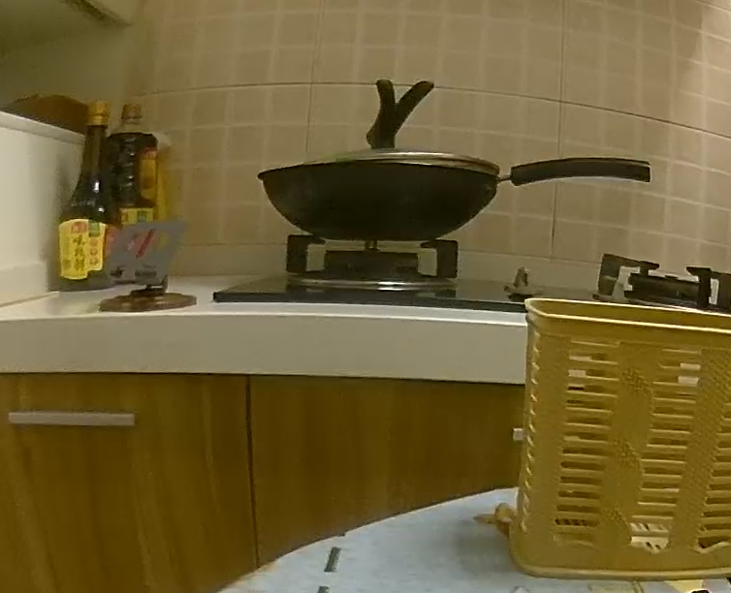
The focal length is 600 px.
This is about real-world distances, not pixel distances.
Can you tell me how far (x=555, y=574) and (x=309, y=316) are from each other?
0.901 feet

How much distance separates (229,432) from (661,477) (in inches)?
14.01

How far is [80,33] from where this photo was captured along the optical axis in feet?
3.327

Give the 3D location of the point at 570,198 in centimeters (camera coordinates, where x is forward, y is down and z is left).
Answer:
(104.2, -19.2, -36.5)

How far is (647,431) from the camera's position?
0.271 metres

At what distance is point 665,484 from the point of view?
272 millimetres

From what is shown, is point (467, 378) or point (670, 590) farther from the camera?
point (467, 378)

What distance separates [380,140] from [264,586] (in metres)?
0.608

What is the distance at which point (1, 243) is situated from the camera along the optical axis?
69.1 centimetres

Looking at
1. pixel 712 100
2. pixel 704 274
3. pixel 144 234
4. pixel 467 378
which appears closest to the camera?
pixel 467 378

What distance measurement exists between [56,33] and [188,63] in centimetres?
29.1

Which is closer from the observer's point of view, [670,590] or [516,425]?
[670,590]

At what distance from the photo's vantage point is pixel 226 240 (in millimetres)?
1068

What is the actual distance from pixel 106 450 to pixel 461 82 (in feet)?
2.780

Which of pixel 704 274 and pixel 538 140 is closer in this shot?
pixel 704 274

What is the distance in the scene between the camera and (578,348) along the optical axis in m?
0.274

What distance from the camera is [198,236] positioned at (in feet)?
3.505

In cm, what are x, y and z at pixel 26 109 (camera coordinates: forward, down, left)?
(85.9, -34.4, 56.5)

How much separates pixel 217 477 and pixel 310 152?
27.14 inches

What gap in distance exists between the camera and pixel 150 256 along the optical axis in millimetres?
515

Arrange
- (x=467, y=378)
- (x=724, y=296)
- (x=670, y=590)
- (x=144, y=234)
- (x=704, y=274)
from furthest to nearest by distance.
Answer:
1. (x=724, y=296)
2. (x=704, y=274)
3. (x=144, y=234)
4. (x=467, y=378)
5. (x=670, y=590)

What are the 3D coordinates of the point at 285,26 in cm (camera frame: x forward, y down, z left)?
(103.3, -51.1, 15.6)

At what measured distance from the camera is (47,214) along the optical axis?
804 millimetres
